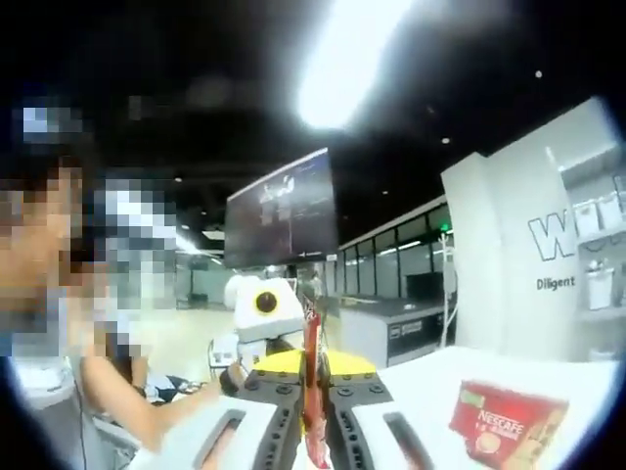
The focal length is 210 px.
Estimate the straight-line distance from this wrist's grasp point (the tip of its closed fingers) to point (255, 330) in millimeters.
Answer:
107

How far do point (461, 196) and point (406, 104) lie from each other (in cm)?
129.2

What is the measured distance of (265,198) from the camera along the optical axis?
2.347 ft

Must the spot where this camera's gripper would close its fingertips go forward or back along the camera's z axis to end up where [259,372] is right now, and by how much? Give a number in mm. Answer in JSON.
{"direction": "back", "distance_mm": 51}

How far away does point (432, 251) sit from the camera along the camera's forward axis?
3234 mm

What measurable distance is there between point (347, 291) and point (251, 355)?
5.45m

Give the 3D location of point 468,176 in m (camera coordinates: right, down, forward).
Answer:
(1.823, -0.908, 1.825)

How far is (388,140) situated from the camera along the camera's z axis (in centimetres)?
188.8

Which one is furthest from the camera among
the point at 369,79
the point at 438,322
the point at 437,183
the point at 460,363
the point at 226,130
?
the point at 437,183

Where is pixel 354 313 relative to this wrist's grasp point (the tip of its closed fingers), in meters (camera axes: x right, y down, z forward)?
(0.500, 0.716, 2.392)

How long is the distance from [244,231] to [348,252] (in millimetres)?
4930

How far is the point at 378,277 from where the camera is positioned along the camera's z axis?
15.523ft

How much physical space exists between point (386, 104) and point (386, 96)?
92 millimetres

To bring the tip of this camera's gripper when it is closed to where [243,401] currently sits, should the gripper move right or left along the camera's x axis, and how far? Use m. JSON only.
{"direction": "left", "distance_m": 0.036}

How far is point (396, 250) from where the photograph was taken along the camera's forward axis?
164.08 inches

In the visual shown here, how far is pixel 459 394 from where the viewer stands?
236 millimetres

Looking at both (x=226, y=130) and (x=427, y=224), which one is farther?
(x=427, y=224)

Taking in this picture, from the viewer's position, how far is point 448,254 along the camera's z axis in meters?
2.00

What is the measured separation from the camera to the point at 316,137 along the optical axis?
191.6 centimetres

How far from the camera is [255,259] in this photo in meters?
0.72

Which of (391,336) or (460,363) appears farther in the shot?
(391,336)

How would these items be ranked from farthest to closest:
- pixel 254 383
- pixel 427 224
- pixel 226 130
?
pixel 427 224
pixel 226 130
pixel 254 383

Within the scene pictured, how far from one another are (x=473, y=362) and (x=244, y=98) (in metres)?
2.30

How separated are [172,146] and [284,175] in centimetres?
208.3

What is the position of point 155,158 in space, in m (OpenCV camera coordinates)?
(-1.997, -1.193, 1.805)

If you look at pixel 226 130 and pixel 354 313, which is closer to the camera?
pixel 226 130

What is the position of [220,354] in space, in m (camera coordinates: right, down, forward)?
(-0.298, 0.324, 0.552)
